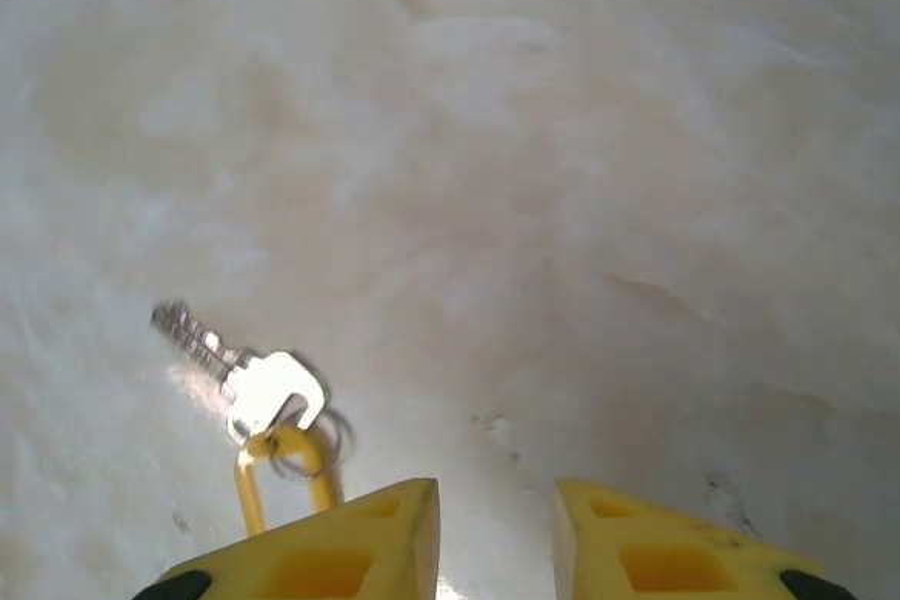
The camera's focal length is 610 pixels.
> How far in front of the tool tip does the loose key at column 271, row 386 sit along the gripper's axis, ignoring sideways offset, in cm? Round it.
6 centimeters
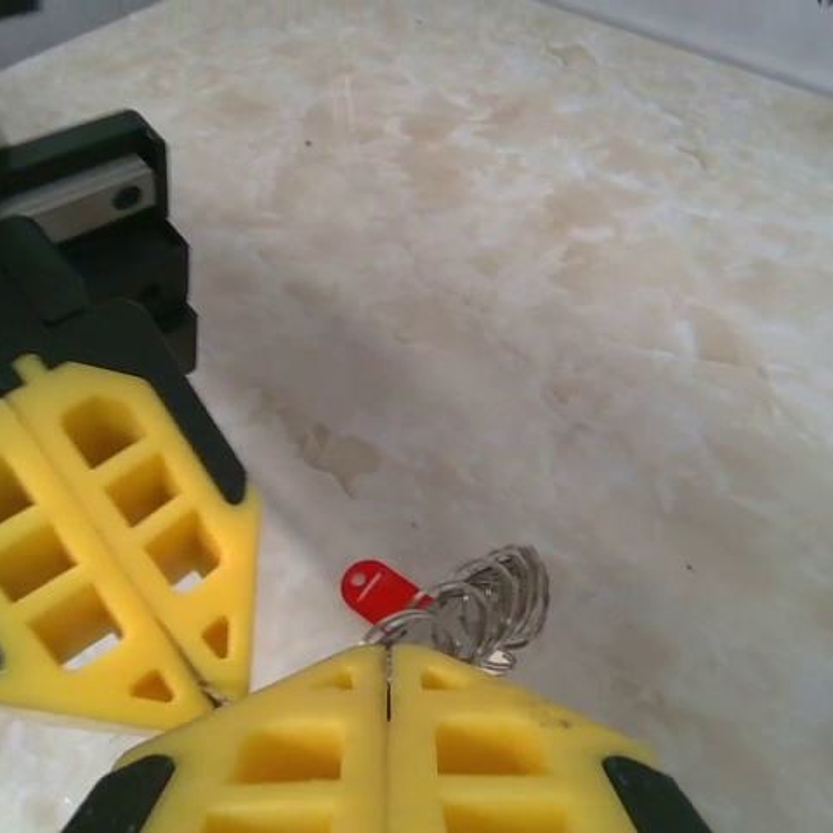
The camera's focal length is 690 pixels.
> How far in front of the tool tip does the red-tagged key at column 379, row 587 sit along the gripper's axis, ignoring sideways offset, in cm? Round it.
15 centimeters
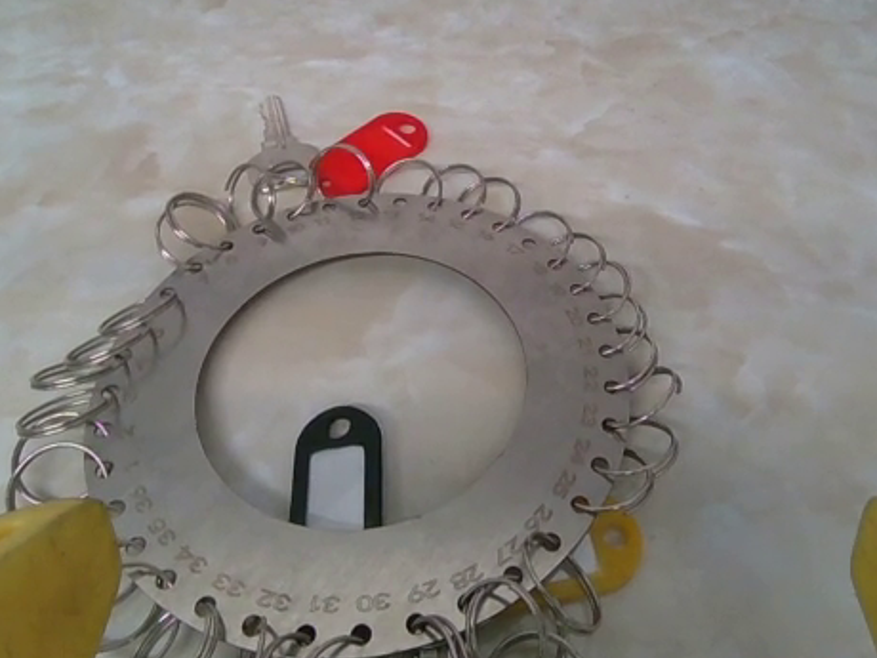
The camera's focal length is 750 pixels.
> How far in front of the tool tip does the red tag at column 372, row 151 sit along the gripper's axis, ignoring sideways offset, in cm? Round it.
18 centimeters
